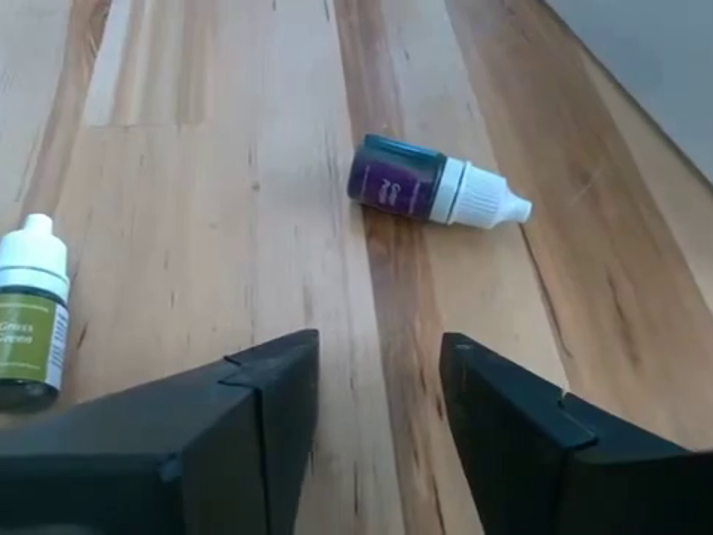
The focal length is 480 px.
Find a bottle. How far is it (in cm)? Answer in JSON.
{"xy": [15, 339], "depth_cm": 10.4}
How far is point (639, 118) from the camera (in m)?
0.165
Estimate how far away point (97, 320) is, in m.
0.124
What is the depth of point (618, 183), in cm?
15.0
